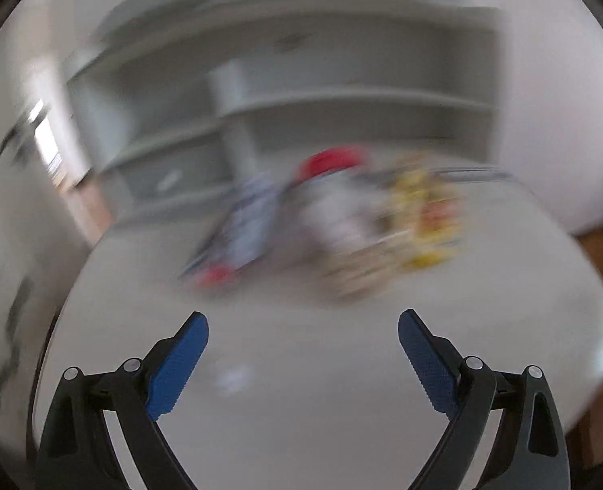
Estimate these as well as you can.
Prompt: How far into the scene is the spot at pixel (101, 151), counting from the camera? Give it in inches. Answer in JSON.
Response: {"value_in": 12.1}

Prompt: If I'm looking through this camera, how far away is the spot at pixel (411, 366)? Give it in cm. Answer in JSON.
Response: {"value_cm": 15.5}

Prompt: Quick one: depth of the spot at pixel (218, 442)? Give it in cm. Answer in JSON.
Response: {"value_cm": 12.6}

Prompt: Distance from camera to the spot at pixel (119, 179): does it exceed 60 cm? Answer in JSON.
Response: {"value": false}

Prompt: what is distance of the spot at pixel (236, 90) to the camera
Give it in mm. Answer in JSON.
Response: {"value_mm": 337}

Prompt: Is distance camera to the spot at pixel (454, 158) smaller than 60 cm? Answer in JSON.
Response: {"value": true}

